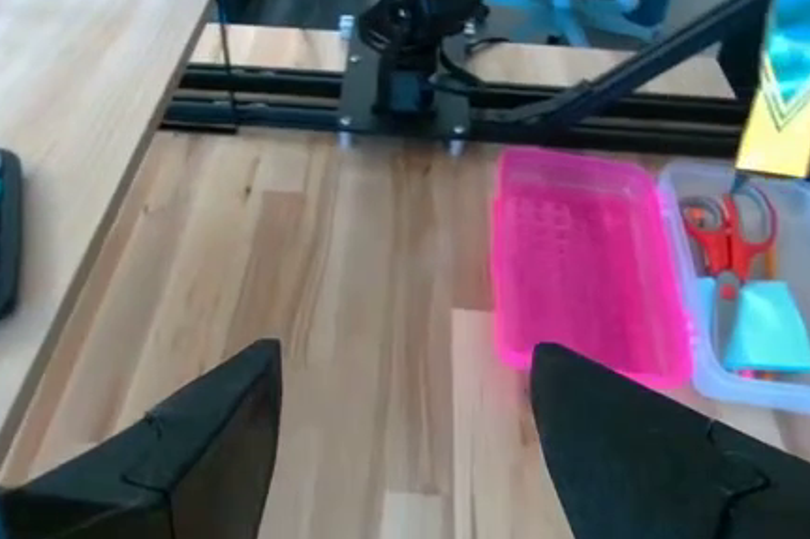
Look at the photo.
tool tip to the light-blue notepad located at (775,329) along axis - 29 cm
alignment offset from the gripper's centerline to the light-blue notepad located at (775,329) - Right: 28 cm, down: 13 cm
